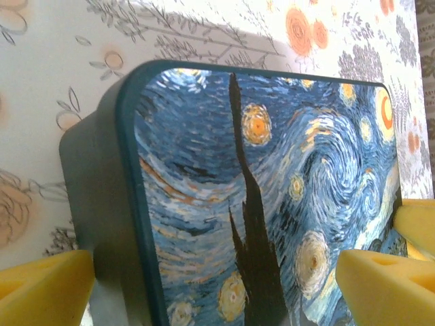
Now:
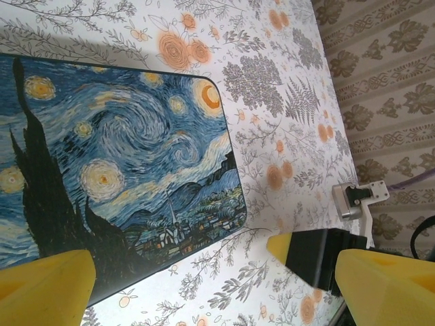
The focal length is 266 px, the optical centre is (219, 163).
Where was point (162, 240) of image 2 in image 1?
out of view
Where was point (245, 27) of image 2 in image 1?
[358, 9]
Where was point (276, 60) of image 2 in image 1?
[381, 52]
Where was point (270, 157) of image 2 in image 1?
hidden
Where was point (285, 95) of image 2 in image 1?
hidden
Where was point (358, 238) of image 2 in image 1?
out of view
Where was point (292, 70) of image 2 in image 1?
[393, 67]
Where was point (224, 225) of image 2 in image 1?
hidden
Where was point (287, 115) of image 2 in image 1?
hidden
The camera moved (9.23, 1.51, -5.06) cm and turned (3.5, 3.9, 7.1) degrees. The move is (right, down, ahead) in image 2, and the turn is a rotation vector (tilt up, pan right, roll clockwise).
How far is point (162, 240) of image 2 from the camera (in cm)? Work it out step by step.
Same point in image 1: out of view, so can't triangulate
Depth by eye ≈ 16.3 cm
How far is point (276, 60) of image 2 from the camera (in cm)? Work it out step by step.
Same point in image 1: (381, 52)
Lens distortion: small
With the camera's turn undone = (381, 52) rotated by (-3.5, -3.9, -7.1) degrees = (341, 57)
Shift in x = 341 - 276 = 65 px
Pixels from centre = 341 - 219 = 122 px
Depth = (focal length · move right - pixels from centre · move ahead) / shift = (266 · 9.23 - 122 · (-5.06)) / 65 = (2455.18 - (-617.32)) / 65 = 3072.5 / 65 = 47.3 cm
